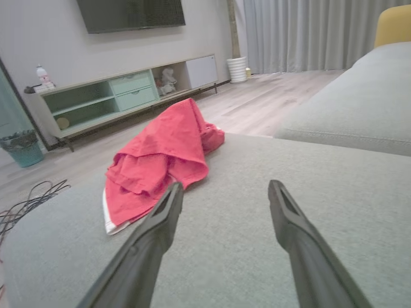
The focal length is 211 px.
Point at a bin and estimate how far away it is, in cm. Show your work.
Location: (22, 146)
Endpoints: (14, 132), (27, 166)
Span in the image = √((27 − 14)² + (166 − 132)²) = 36 px
Real span ≈ 27.7 cm
Depth = focal length × real span ÷ span in the image = 211 × 27.7 ÷ 36 = 162.4 cm
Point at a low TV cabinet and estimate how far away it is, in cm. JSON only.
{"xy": [128, 93], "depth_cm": 202.7}
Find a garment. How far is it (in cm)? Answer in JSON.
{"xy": [158, 158], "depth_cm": 34.5}
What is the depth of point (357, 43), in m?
2.859
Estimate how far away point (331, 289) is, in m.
0.056
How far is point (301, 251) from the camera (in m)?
0.070
